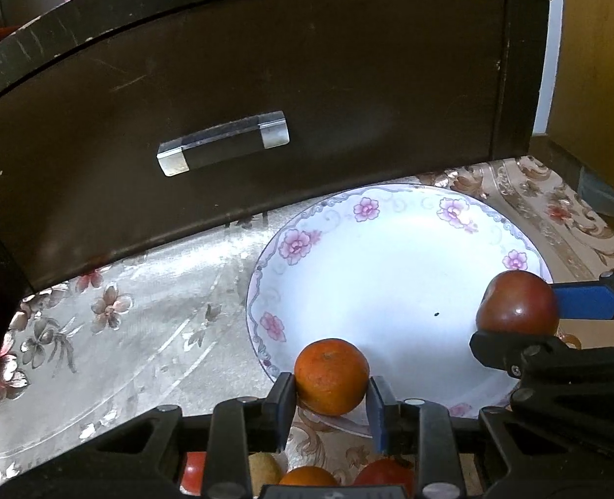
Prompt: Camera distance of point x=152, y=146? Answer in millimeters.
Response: 235

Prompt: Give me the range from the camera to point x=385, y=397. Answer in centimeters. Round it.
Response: 11

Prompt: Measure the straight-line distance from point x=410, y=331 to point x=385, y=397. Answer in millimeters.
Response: 98

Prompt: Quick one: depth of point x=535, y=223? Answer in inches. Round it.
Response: 10

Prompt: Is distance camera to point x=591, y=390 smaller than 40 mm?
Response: No.

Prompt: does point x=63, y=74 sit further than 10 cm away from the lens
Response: Yes.

